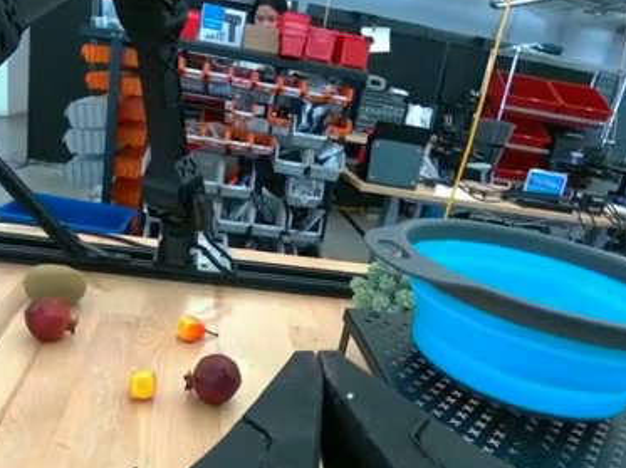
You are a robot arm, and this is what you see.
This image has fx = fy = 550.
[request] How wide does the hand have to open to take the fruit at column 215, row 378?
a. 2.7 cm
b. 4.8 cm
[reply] b.
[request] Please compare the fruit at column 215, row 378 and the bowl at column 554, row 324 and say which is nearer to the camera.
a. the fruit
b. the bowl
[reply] b.
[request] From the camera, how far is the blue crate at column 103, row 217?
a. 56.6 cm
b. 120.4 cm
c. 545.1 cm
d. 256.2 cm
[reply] d.
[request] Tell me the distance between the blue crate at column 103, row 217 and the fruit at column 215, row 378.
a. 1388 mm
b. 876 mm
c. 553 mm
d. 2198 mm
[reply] d.
